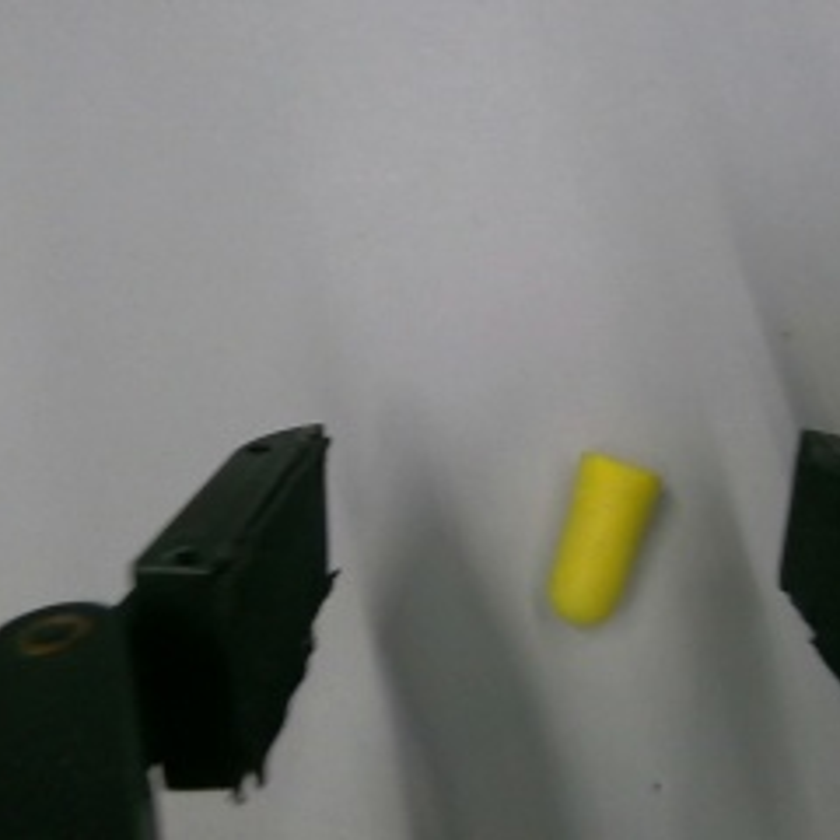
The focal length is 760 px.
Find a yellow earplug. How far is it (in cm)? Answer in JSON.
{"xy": [614, 498], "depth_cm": 10.9}
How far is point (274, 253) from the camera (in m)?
0.133
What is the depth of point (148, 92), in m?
0.141
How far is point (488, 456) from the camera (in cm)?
12.3
